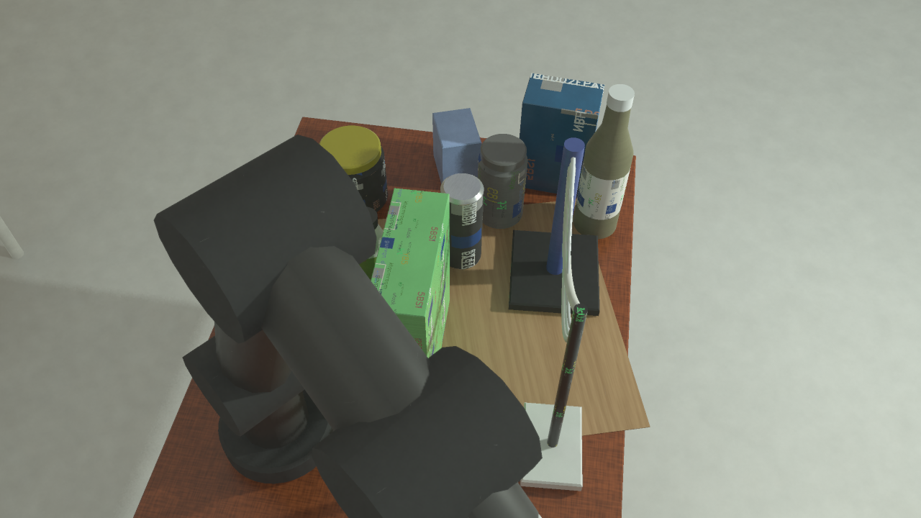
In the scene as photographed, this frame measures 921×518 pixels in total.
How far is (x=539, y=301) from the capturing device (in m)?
1.029

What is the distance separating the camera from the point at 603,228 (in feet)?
3.598

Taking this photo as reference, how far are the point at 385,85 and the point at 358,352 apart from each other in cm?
196.5

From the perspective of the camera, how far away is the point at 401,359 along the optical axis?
19.16 inches

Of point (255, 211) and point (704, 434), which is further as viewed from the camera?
point (704, 434)

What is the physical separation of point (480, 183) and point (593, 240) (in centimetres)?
19.5

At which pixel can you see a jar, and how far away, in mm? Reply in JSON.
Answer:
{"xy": [502, 179], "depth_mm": 1040}

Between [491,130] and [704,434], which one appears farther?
[491,130]

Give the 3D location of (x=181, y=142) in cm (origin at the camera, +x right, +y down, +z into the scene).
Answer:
(-75.5, -31.7, 220.6)

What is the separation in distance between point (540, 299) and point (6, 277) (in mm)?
1466

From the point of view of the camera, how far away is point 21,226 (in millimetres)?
2014

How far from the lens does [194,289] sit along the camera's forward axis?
21.15 inches

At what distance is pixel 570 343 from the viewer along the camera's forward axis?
74.1 centimetres

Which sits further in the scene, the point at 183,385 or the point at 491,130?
the point at 491,130

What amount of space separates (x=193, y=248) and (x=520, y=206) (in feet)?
2.226

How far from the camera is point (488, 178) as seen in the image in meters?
1.049

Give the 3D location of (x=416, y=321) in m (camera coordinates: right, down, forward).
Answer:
(-0.043, 0.061, 0.798)

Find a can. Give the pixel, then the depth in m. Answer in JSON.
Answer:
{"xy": [464, 219], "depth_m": 0.996}

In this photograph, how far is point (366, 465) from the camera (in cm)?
44.9
